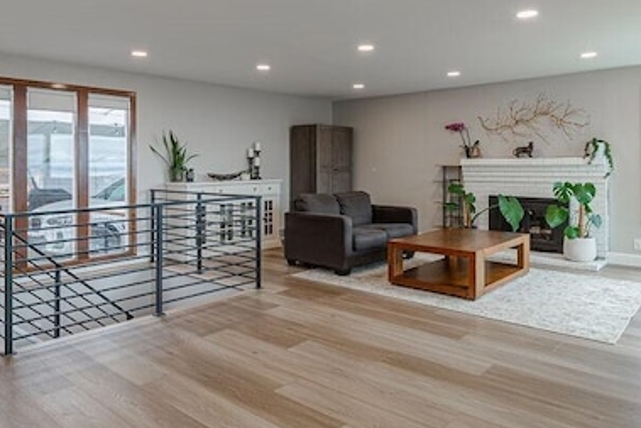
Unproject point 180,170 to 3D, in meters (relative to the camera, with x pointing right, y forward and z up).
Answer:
(-1.85, 6.52, 0.59)

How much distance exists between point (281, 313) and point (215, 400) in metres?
1.52

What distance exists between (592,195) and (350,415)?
4828 mm

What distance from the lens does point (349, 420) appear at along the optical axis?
2550mm

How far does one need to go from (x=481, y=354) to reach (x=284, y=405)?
1409 millimetres

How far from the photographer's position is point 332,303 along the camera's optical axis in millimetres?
4528

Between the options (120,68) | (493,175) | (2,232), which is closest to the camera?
(2,232)

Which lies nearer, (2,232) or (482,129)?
(2,232)

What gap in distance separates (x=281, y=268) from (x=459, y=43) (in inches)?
125

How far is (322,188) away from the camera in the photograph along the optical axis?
821 cm

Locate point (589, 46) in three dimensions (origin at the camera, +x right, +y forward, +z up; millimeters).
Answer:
(2659, 4865, 1663)

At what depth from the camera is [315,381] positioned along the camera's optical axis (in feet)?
9.75

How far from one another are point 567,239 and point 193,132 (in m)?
5.03

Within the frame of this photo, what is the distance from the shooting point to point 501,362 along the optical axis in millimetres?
3244

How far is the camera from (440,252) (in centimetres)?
470

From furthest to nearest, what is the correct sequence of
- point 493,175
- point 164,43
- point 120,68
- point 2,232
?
point 493,175
point 120,68
point 164,43
point 2,232

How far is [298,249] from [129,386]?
127 inches

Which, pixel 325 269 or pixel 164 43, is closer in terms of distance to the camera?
pixel 164 43

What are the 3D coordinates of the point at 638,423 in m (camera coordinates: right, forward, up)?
(1.53, 2.54, -1.00)

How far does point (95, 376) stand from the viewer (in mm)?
3020

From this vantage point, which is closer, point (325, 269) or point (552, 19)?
point (552, 19)

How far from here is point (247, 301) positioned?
15.0 feet

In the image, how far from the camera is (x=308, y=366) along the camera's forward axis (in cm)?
318
